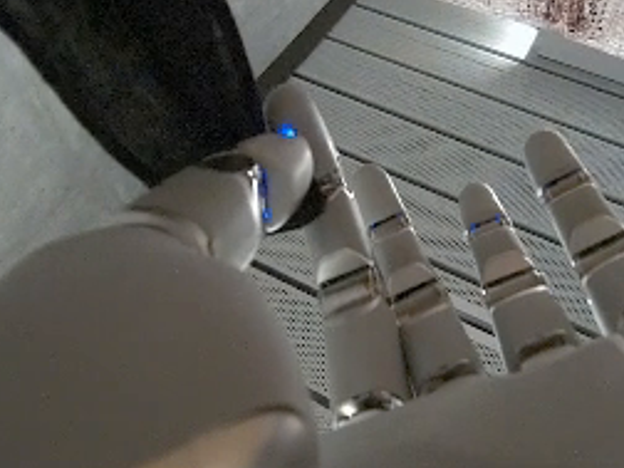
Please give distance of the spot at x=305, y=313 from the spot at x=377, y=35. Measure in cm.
96.5 cm
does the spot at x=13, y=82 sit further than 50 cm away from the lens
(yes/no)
Yes
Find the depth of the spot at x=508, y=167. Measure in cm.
145.3 cm
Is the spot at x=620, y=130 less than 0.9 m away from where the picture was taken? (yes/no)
No
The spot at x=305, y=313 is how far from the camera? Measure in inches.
49.3 in
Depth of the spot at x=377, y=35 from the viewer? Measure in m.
1.800 m
